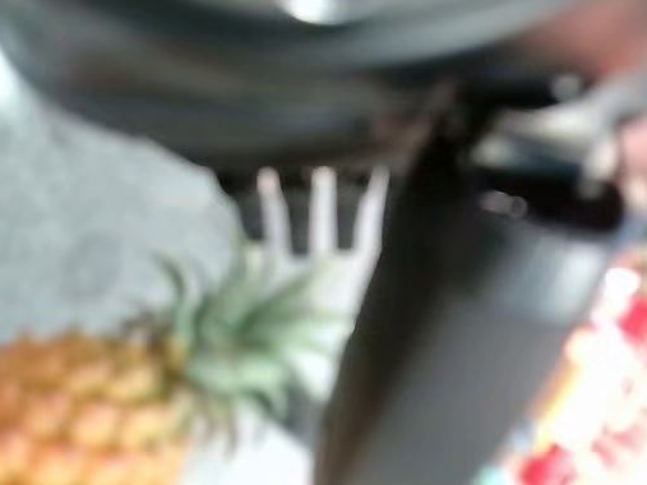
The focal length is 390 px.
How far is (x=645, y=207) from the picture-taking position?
0.122 m

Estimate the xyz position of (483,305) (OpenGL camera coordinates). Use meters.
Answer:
(0.026, -0.010, -0.063)

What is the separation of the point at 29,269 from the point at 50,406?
0.473m

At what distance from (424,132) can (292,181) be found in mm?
72

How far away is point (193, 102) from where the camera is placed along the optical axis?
6.3 centimetres

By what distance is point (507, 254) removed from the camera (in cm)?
6.0

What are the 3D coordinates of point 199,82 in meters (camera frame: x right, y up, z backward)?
(-0.018, 0.022, -0.058)

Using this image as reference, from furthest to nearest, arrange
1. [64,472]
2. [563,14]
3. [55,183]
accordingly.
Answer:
[55,183], [64,472], [563,14]

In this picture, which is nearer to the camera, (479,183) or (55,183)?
(479,183)

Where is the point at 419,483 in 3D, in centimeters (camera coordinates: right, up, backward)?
(2.2, -5.6, -8.5)

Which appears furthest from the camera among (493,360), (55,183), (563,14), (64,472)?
(55,183)

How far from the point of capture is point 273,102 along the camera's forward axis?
62mm

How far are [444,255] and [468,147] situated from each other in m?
0.018

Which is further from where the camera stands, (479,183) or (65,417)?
(65,417)

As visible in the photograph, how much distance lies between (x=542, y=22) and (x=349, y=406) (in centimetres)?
7.5

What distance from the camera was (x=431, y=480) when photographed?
0.084 metres

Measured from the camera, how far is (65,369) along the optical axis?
0.113m

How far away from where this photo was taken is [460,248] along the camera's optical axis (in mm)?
63

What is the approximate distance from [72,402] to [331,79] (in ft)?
0.366

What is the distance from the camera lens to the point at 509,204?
0.217 feet

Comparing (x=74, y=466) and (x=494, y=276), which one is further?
(x=74, y=466)

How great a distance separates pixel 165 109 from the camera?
65 mm

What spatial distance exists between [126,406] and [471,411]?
10.2 cm
